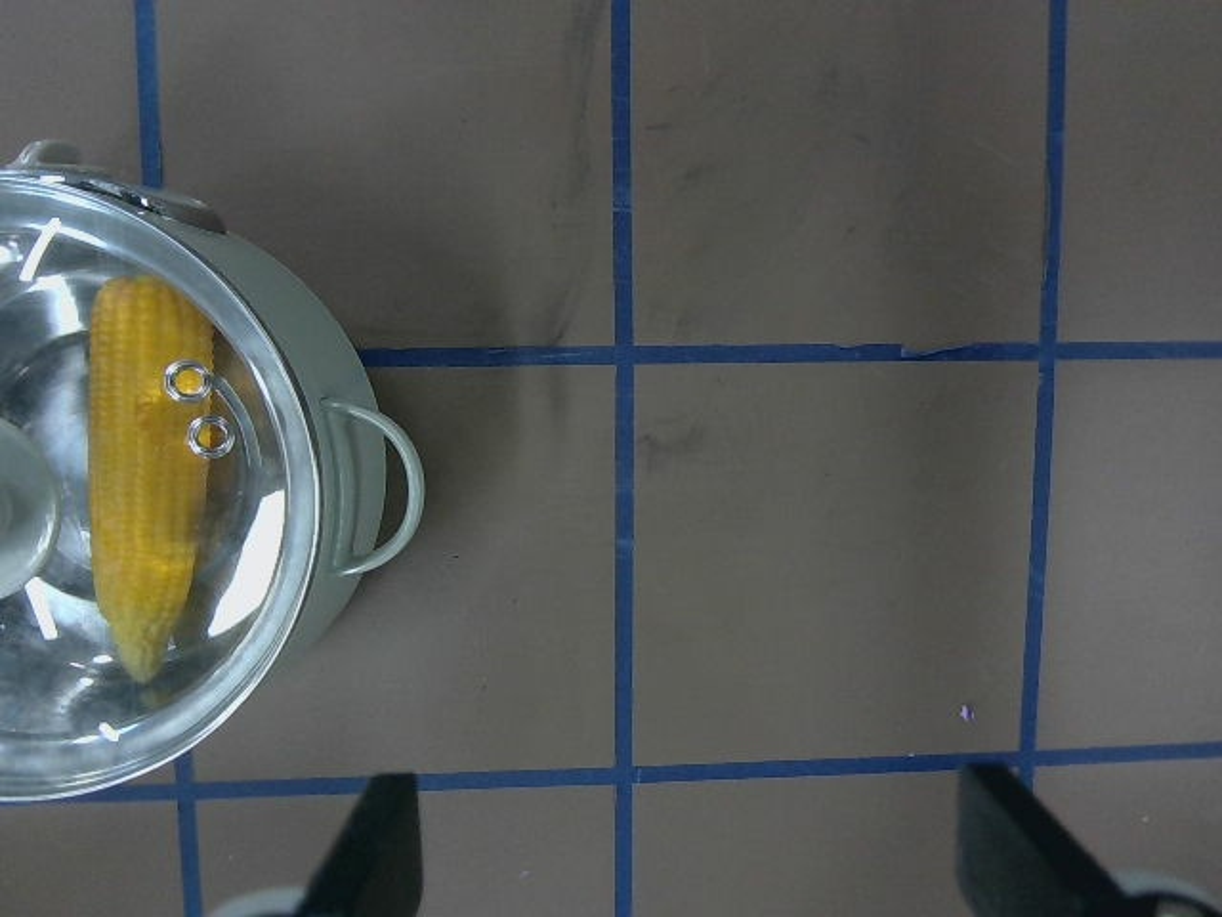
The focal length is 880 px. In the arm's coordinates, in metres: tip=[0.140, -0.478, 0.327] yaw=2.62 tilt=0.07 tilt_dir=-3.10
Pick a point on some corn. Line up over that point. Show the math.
Corn: at (146, 478)
Going straight down, the gripper lands at: (607, 530)
Gap right in the picture ~ -0.202 m
Gap up in the picture ~ 0.041 m
Picture right, in the arm's axes = (cos(yaw), sin(yaw)) = (cos(2.62), sin(2.62)) = (-0.867, 0.498)
Picture up, in the arm's axes = (-sin(yaw), cos(yaw)) = (-0.498, -0.867)
Move = gap right * picture right + gap up * picture up = -0.202 * (-0.867, 0.498) + 0.041 * (-0.498, -0.867) = (0.155, -0.136) m
Target = tip + move = (0.140, -0.478) + (0.155, -0.136) = (0.295, -0.614) m
Distance to move = sqrt(0.155**2 + (-0.136)**2) = 0.206 m
Already lined up (within 0.02 m)? 0.206 >= 0.02, so no
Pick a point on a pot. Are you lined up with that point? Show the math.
Pot: at (197, 434)
Going straight down, the gripper lands at: (607, 530)
Gap right in the picture ~ -0.183 m
Gap up in the picture ~ 0.059 m
Picture right, in the arm's axes = (cos(yaw), sin(yaw)) = (cos(2.62), sin(2.62)) = (-0.867, 0.498)
Picture up, in the arm's axes = (-sin(yaw), cos(yaw)) = (-0.498, -0.867)
Move = gap right * picture right + gap up * picture up = -0.183 * (-0.867, 0.498) + 0.059 * (-0.498, -0.867) = (0.129, -0.142) m
Target = tip + move = (0.140, -0.478) + (0.129, -0.142) = (0.269, -0.620) m
Distance to move = sqrt(0.129**2 + (-0.142)**2) = 0.192 m
Lined up (within 0.02 m)? 0.192 >= 0.02, so no
